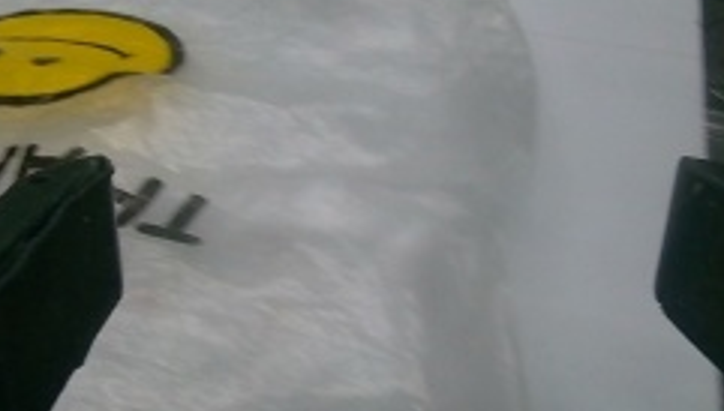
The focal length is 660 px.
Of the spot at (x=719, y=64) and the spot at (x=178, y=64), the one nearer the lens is the spot at (x=178, y=64).
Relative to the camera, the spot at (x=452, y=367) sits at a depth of 17.1 cm.
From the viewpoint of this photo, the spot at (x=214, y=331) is 17.9 cm away.
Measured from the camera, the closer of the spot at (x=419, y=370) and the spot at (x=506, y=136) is the spot at (x=419, y=370).
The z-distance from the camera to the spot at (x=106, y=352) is 17.5 cm.
